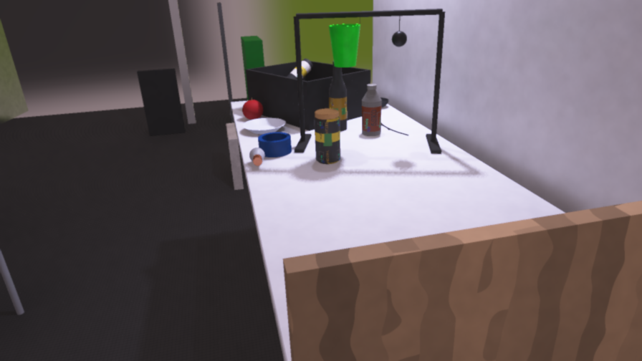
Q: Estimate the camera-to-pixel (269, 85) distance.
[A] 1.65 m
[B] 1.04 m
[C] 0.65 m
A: A
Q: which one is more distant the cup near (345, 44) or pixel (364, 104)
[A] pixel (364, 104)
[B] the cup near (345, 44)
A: A
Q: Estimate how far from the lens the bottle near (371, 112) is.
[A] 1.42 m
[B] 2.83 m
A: A
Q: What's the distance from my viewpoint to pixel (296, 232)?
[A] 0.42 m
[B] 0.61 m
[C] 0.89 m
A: C
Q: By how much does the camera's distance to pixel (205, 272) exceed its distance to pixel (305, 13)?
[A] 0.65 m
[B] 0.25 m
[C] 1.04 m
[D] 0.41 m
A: C
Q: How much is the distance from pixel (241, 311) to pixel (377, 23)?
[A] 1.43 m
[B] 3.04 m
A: A
